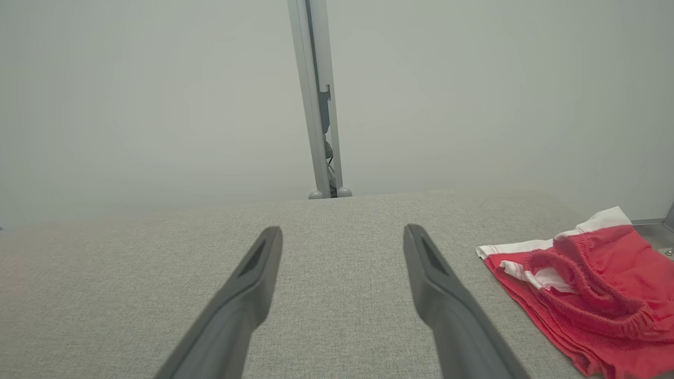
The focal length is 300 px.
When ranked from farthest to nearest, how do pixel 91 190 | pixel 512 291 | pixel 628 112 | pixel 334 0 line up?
pixel 91 190 > pixel 628 112 > pixel 334 0 > pixel 512 291

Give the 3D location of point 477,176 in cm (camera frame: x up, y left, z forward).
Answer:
(3.2, -35.5, 76.7)

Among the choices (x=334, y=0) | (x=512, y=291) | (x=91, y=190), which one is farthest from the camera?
(x=91, y=190)

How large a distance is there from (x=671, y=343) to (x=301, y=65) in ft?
2.198

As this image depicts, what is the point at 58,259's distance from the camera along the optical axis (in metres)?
0.402

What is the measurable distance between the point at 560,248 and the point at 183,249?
429 mm

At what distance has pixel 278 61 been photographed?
25.48 inches

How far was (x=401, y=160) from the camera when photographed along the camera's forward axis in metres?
0.754

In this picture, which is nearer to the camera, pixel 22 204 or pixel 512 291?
pixel 512 291

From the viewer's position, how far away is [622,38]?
59.4 centimetres

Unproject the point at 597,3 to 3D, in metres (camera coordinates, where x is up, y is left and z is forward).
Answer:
(0.369, -0.518, 0.569)

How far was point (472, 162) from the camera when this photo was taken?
0.749m

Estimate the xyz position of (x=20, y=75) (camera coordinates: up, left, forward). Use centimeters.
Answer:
(25.4, 70.7, 64.1)

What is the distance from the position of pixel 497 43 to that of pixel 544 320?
575mm

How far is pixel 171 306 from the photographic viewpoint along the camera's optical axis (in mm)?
304

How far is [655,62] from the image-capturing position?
24.05 inches

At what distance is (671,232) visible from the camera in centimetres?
79.9

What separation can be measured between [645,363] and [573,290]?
73mm

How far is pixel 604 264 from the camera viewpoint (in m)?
0.274

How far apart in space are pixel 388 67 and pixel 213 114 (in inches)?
16.11

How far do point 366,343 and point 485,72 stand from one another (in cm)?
62.2

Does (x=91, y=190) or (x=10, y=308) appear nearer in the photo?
(x=10, y=308)

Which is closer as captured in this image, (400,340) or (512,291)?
(400,340)
